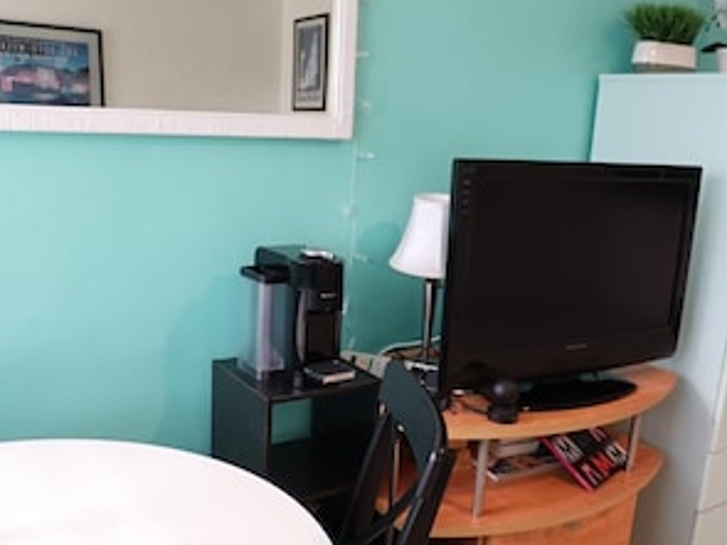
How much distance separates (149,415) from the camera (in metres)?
1.95

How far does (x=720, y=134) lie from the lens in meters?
2.15

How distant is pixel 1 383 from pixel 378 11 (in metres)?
1.33

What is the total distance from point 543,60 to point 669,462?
132cm

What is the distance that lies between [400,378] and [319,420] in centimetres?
77

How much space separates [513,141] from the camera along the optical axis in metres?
2.40

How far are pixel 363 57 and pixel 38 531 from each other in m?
1.41

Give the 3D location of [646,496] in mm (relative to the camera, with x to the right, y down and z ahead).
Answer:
(921, 731, 2437)

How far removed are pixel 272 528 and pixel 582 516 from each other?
3.54 feet

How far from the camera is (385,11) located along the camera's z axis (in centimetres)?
208

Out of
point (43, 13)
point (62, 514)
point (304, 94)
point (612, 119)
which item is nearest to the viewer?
point (62, 514)

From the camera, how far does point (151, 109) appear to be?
5.85 feet

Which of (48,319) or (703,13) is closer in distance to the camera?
(48,319)

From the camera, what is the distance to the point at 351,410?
202 cm

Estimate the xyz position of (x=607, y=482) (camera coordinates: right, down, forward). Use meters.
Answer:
(0.68, 0.59, 2.09)

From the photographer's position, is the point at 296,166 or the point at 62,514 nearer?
the point at 62,514

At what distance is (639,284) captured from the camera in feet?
7.08

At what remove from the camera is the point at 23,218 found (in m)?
1.72

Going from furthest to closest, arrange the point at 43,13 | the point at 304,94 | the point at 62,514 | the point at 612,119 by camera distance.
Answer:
the point at 612,119, the point at 304,94, the point at 43,13, the point at 62,514

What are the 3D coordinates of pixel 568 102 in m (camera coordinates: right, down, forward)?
(0.67, -0.55, 2.50)

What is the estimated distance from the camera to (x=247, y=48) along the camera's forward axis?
1.90m

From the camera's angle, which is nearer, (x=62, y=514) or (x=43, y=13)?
(x=62, y=514)

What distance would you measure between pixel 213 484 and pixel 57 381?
68 cm
